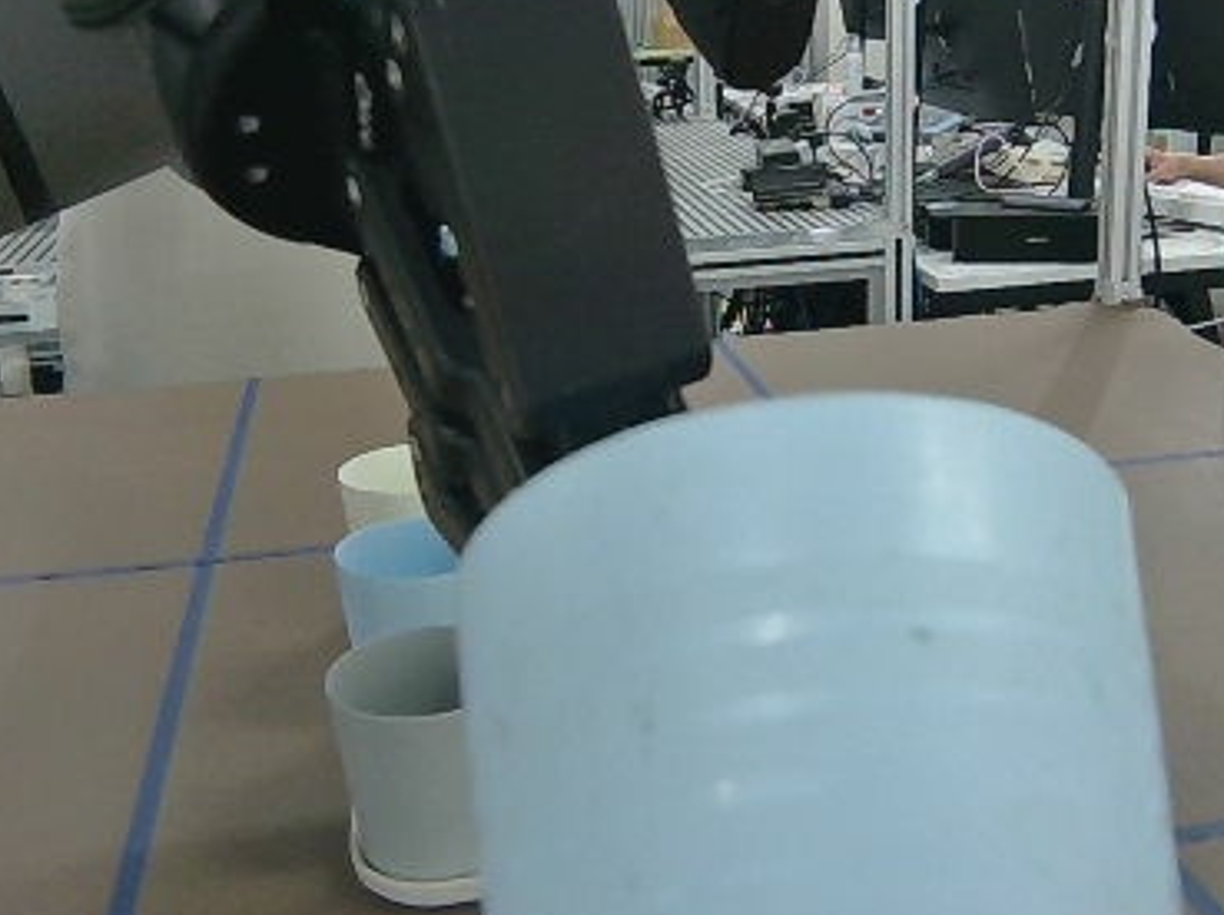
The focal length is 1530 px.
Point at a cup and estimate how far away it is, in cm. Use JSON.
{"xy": [820, 744], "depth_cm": 12.8}
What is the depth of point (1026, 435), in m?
0.148
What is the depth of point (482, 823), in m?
0.151
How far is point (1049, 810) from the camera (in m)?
0.131
